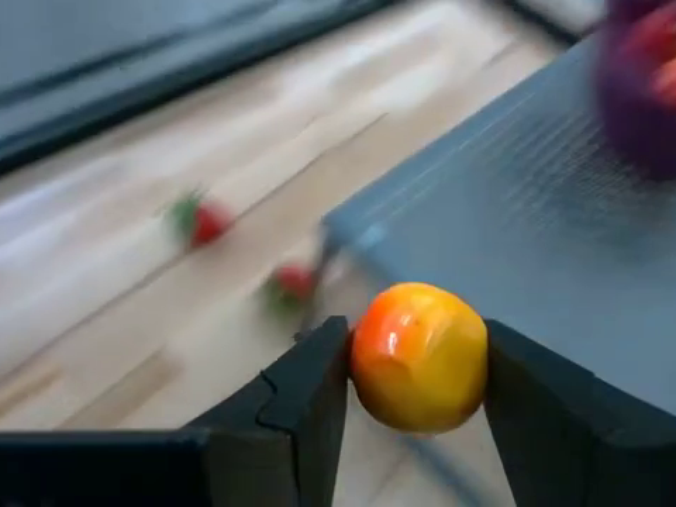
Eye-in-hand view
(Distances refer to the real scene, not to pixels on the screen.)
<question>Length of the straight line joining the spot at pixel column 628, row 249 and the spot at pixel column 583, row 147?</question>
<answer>~7.1 centimeters</answer>
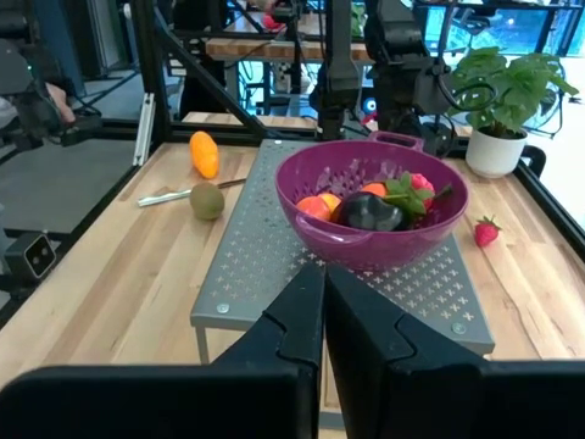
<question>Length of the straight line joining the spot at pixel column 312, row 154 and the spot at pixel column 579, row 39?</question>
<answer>~568.9 centimeters</answer>
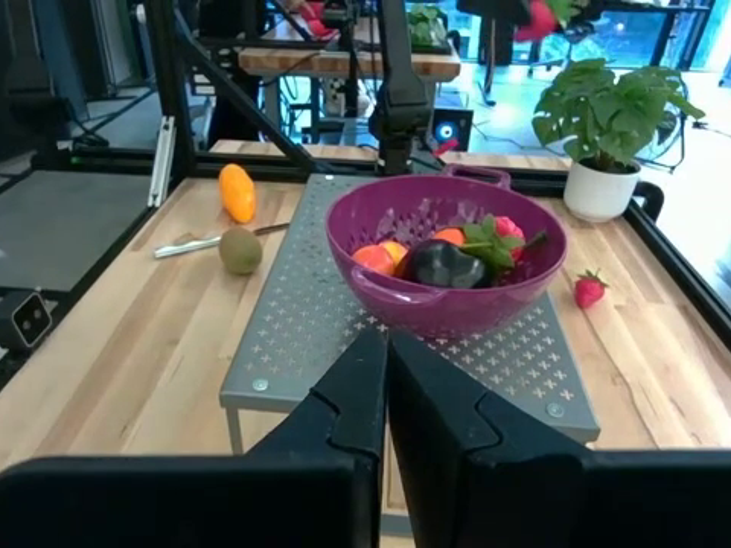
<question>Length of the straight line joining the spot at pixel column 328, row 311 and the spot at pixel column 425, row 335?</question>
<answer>~8.5 centimeters</answer>
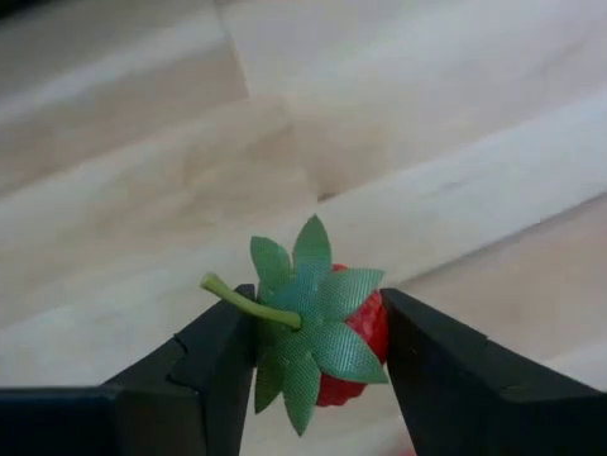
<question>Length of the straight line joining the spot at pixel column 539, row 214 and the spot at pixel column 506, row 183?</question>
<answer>~1.8 centimeters</answer>
